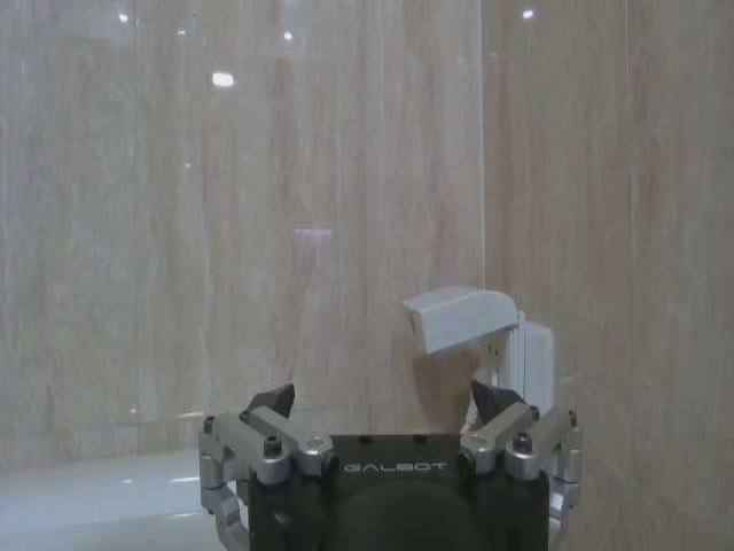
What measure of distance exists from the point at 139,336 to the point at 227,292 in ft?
0.335

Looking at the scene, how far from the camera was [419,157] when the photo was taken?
0.483 m

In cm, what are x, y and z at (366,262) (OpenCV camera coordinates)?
(-0.5, -1.8, 45.9)

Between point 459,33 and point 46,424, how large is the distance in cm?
61.1

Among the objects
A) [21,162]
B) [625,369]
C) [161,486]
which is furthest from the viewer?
[21,162]

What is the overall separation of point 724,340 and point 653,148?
0.129 m

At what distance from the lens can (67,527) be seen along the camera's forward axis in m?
0.253

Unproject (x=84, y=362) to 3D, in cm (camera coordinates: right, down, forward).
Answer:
(-31.4, 6.6, 40.1)

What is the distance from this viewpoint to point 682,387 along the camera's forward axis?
30.0 centimetres

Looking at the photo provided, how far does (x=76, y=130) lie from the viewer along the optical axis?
42.1 centimetres

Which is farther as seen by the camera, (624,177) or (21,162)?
(21,162)

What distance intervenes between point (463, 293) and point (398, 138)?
0.181 m

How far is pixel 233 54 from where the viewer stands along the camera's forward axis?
45.6 cm

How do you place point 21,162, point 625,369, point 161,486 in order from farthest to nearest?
point 21,162, point 625,369, point 161,486

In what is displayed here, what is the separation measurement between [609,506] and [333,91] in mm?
468

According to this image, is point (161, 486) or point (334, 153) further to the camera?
point (334, 153)

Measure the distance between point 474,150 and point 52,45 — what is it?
1.702 ft

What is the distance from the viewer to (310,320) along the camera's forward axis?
441mm

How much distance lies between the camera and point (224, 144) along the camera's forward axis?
44.5cm

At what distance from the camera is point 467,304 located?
0.391 meters

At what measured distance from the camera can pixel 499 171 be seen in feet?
1.638

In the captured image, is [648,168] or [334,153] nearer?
[648,168]

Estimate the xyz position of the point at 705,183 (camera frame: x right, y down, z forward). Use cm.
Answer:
(26.1, -5.7, 28.3)
